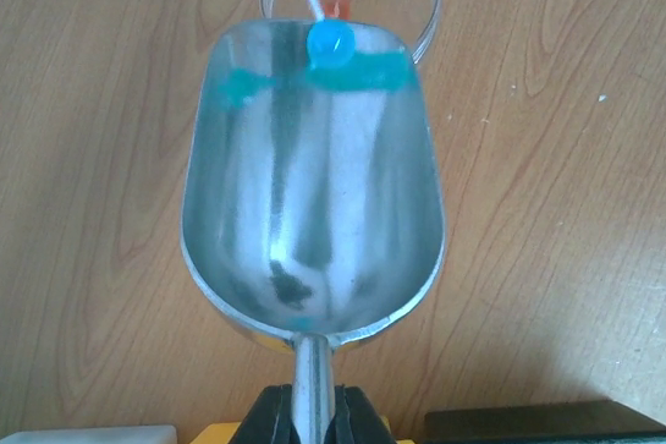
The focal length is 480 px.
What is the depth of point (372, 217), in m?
0.113
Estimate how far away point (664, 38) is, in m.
0.259
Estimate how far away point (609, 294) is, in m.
0.254
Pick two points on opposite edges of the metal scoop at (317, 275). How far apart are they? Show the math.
True span ≈ 5.0 cm
Endpoints: (193, 275), (435, 275)
Apparent span = 435 − 193 = 242 px
